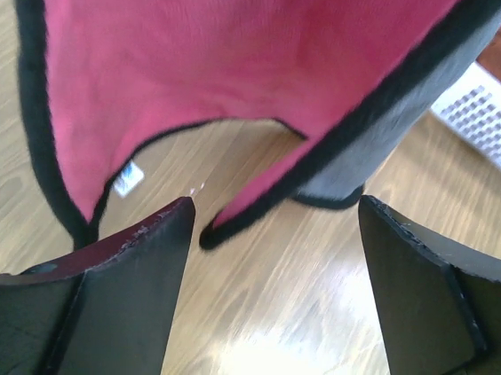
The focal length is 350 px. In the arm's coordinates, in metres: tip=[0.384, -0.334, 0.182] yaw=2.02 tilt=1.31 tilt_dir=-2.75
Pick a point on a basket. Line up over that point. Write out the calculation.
Basket: pixel (481, 109)
Spot straight below the gripper: (240, 260)
Gap right in the image ~ 0.221 m
Gap up in the image ~ 0.136 m
Image right, in the arm's axes = (cos(yaw), sin(yaw)) = (cos(2.02), sin(2.02)) = (-0.434, 0.901)
Image up, in the arm's axes = (-sin(yaw), cos(yaw)) = (-0.901, -0.434)
Move = gap right * image right + gap up * image up = 0.221 * (-0.434, 0.901) + 0.136 * (-0.901, -0.434) = (-0.218, 0.140) m
Goal = tip + move = (0.384, -0.334) + (-0.218, 0.140) = (0.166, -0.194) m
Distance to move = sqrt((-0.218)**2 + 0.140**2) = 0.259 m
Already lined up (within 0.02 m)? 0.259 >= 0.02, so no
